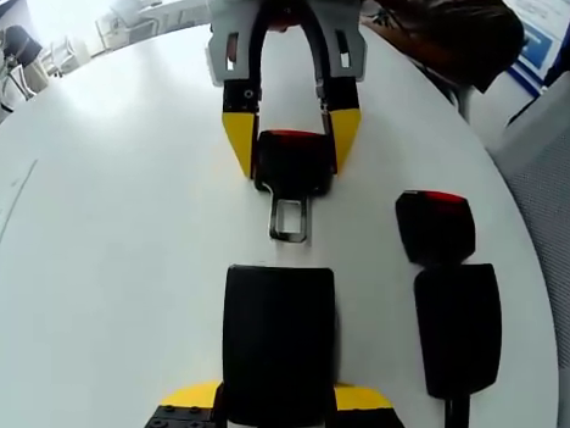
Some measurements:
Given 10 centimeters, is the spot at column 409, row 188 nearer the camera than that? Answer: No
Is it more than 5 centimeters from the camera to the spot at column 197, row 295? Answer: Yes
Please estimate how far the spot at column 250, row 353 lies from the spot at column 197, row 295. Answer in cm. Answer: 5.5
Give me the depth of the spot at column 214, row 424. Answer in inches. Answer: 2.3
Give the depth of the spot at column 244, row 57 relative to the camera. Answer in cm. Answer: 13.9
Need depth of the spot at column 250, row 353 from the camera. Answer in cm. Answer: 8.9
